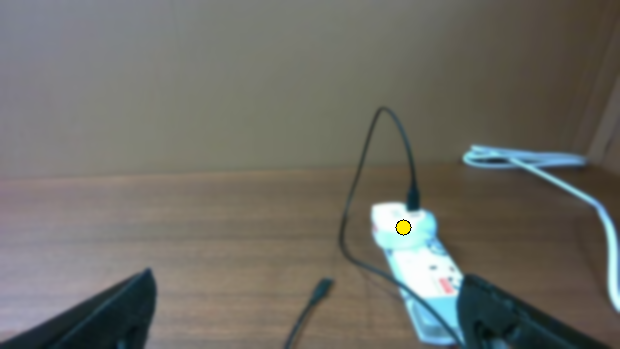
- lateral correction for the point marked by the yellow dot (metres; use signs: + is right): +0.104
